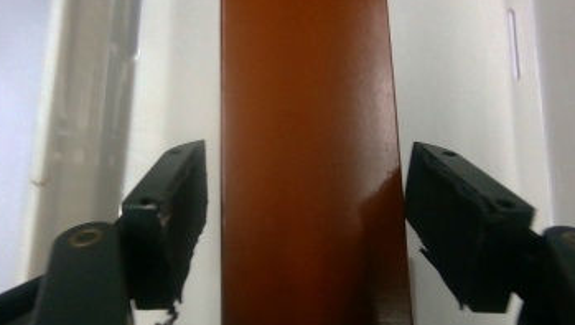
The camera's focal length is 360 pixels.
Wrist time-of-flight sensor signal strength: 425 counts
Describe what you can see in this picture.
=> A shiny reddish-brown rectangular item lies in a white tray, with black gripper fingers on either side of it.
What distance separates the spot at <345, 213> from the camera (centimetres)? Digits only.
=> 9.3
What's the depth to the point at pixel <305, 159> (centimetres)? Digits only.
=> 9.4
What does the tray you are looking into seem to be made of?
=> Plastic, by the look of it
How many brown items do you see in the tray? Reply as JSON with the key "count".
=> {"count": 1}
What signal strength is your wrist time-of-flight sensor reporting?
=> 425 counts
